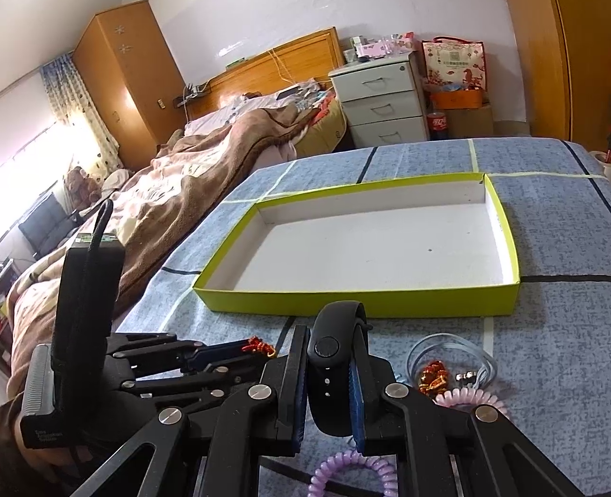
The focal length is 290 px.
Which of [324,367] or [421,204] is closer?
[324,367]

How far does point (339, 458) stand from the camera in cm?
13.2

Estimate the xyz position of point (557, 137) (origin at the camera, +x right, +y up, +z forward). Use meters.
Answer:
(0.967, 0.450, 0.759)

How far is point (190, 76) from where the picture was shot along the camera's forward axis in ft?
6.86

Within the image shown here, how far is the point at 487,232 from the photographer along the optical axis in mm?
227

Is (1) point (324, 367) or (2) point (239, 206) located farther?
(2) point (239, 206)

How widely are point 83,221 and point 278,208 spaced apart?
2275 mm

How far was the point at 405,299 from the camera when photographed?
0.18 m

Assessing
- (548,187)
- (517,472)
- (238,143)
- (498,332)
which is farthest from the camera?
(238,143)

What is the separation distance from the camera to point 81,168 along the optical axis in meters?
1.92

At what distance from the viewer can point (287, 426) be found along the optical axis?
2.51 inches

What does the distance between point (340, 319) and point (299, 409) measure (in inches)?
1.60

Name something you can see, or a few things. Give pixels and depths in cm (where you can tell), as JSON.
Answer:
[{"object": "red-gold charm", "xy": [434, 372], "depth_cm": 15.4}, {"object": "black wristband", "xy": [332, 360], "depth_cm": 9.0}, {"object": "clear hoop", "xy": [450, 356]}, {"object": "bed", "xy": [174, 189]}, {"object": "tray", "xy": [369, 301]}]

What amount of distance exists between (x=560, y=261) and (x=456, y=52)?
1526 millimetres

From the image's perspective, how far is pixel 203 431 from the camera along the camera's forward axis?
0.203 ft

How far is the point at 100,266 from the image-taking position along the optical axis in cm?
9.6

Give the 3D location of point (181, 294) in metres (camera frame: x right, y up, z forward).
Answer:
(-0.150, -0.053, 0.327)

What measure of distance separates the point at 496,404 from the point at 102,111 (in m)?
3.12
